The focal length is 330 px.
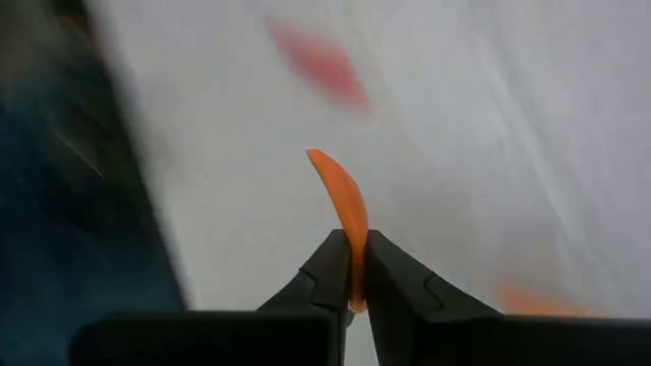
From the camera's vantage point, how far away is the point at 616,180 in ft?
0.46

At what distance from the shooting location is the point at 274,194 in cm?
18.8

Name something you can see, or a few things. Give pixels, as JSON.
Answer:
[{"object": "slim orange chilli", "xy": [345, 207]}]

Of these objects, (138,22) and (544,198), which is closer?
(544,198)

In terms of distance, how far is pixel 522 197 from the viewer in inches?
5.93

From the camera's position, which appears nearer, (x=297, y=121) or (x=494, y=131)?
(x=494, y=131)

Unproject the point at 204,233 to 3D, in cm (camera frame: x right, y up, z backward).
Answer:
(-7.5, -3.0, -20.1)

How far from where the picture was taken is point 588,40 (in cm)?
14.4

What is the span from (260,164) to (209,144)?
0.123 ft

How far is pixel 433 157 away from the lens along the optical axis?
0.16 meters

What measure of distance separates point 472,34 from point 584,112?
6.1 cm

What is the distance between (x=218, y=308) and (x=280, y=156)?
0.10m

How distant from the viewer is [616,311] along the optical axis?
5.48 inches

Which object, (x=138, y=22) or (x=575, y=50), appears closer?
(x=575, y=50)

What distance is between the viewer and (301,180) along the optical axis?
0.18 m

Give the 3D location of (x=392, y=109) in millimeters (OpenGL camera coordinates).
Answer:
(33, 38, -169)

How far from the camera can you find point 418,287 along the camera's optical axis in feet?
0.22
